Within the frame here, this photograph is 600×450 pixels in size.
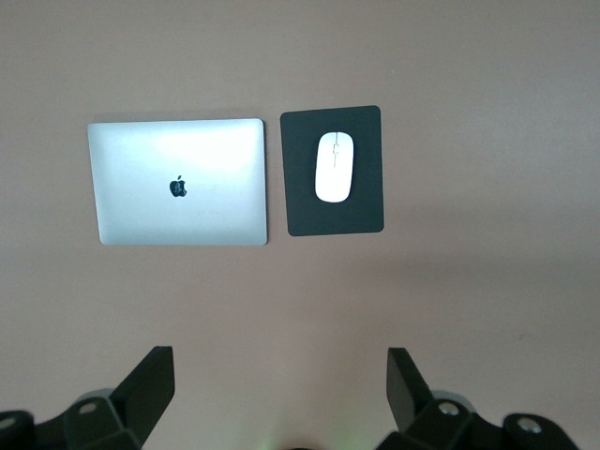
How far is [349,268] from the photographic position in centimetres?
63.6

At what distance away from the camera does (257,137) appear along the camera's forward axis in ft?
1.96

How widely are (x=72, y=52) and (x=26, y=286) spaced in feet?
1.42

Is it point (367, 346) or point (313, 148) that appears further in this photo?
point (367, 346)

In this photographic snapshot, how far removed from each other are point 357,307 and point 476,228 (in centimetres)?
24.4

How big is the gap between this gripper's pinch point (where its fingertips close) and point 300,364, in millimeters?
543

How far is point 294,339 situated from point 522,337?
1.328 feet

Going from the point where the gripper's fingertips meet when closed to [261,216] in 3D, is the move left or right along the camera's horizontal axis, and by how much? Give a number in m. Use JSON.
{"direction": "left", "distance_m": 0.061}

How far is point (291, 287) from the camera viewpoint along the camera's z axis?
2.127 feet

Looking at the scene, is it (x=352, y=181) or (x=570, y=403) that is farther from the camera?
(x=570, y=403)

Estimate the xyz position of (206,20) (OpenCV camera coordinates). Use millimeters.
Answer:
(-155, -336, 579)

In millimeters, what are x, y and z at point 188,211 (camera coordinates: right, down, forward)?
(-198, -31, 630)

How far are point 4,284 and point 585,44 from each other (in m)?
1.08

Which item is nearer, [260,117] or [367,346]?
[260,117]

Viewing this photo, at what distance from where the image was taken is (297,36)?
0.57 m

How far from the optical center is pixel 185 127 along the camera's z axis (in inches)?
23.79

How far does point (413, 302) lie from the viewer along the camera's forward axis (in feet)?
2.10

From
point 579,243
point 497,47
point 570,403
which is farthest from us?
point 570,403

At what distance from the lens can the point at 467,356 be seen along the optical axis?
0.65 meters

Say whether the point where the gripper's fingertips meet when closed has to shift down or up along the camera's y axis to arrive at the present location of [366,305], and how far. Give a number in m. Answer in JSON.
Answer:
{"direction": "down", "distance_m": 0.073}

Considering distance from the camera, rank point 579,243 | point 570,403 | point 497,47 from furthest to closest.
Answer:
point 570,403, point 579,243, point 497,47

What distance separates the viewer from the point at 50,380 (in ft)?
2.34

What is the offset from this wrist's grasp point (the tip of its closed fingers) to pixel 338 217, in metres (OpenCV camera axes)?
(0.072, -0.083, 0.457)

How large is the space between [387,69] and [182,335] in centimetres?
58.7

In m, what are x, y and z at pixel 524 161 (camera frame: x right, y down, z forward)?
(0.360, -0.110, 0.586)

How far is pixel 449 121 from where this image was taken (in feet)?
1.91

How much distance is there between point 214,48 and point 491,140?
47.3cm
